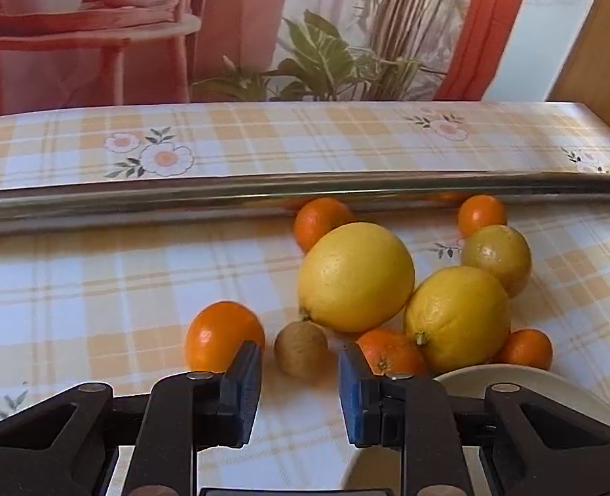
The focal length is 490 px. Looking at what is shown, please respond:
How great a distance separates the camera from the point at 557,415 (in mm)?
81

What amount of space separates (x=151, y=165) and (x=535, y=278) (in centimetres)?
28.6

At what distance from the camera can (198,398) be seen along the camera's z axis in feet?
0.329

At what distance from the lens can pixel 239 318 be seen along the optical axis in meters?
0.220

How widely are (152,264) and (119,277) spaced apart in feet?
0.067

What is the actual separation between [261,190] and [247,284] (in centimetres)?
5.8

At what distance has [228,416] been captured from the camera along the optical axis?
0.099 metres

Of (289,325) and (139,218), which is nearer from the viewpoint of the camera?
(289,325)

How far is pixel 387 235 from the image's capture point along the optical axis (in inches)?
9.86

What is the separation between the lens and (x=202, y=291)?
0.264 metres

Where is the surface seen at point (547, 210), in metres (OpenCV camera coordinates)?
(0.210, -0.031, 0.389)

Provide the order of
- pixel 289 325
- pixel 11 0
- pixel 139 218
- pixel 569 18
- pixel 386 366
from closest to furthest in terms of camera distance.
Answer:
pixel 386 366 < pixel 289 325 < pixel 139 218 < pixel 11 0 < pixel 569 18

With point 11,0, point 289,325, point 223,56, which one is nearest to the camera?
point 289,325

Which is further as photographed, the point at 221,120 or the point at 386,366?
the point at 221,120

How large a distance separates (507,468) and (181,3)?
65.4 centimetres

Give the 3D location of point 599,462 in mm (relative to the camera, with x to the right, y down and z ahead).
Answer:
(47, 34, 62)

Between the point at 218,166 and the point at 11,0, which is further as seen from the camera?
the point at 11,0

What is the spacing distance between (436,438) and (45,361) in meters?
0.203

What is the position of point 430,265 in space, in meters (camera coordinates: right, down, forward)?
(0.082, 0.011, 0.316)

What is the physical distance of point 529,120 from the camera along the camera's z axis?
1.716ft

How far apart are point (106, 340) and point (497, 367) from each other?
0.198 m

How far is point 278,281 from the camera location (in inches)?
11.06

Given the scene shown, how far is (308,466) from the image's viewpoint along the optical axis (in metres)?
0.209
